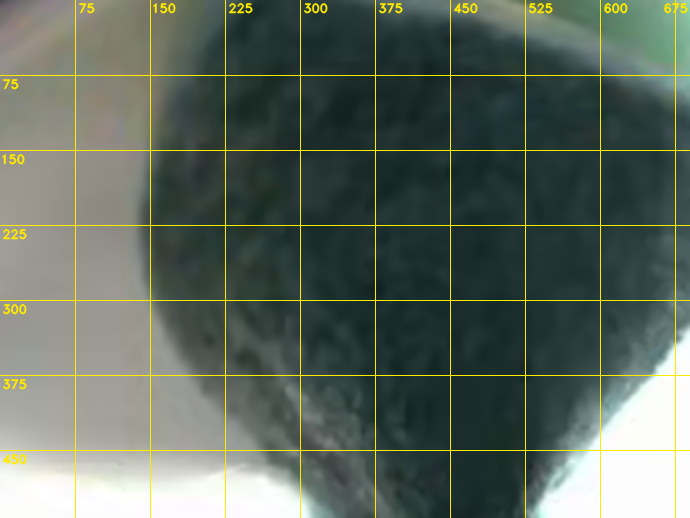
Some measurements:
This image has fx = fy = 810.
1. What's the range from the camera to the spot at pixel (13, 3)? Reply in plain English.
The spot at pixel (13, 3) appears at a camera distance of 3.2 inches.
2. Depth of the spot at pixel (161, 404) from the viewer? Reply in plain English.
The spot at pixel (161, 404) lies at roughly 3.8 inches from the camera.
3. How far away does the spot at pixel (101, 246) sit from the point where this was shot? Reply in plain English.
The depth of the spot at pixel (101, 246) is 3.5 inches.
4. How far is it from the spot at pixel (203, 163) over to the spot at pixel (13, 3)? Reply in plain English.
In the real scene, the spot at pixel (203, 163) and the spot at pixel (13, 3) are separated by 0.9 inches, point to point.
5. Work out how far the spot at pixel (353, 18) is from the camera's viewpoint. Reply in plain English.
The camera is separated from the spot at pixel (353, 18) by 3.3 inches.
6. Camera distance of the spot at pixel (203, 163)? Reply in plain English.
The picture puts the spot at pixel (203, 163) at a depth of 3.4 inches.
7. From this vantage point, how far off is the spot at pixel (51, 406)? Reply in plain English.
In this image, the depth of the spot at pixel (51, 406) is roughly 3.7 inches.
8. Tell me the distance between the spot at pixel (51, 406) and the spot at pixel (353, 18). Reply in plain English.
The spot at pixel (353, 18) lies at a distance from the spot at pixel (51, 406) of about 2.1 inches.
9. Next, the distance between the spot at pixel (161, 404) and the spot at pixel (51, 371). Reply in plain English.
The vector from the spot at pixel (161, 404) to the spot at pixel (51, 371) has a length of 0.5 inches.
